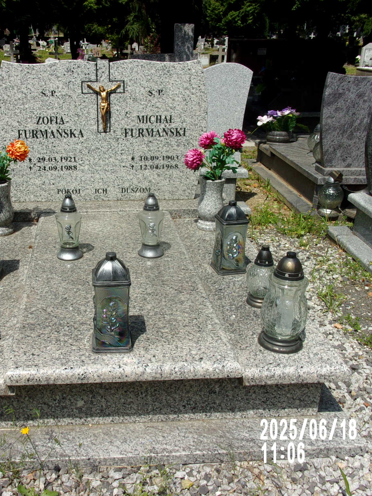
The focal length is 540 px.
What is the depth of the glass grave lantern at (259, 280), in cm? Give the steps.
Edges: (267, 244), (249, 305)
Actual span ≈ 27.4 cm
Span in pixels = √((267 - 249)² + (305 - 244)²) = 64 px
Depth = focal length × actual span / span in pixels = 540 × 27.4 / 64 = 231.2 cm
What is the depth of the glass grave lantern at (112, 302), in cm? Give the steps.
Edges: (112, 252), (112, 352)
Actual span ≈ 36.0 cm
Span in pixels = 352 - 252 = 100 px
Depth = focal length × actual span / span in pixels = 540 × 36.0 / 100 = 194.4 cm
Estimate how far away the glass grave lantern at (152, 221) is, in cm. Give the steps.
Edges: (151, 192), (150, 258)
Actual span ≈ 32.9 cm
Span in pixels = √((151 - 150)² + (258 - 192)²) = 66 px
Depth = focal length × actual span / span in pixels = 540 × 32.9 / 66 = 269.2 cm
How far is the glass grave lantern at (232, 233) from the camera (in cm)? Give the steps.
Edges: (232, 200), (227, 274)
Actual span ≈ 36.7 cm
Span in pixels = √((232 - 227)² + (274 - 200)²) = 74 px
Depth = focal length × actual span / span in pixels = 540 × 36.7 / 74 = 267.8 cm
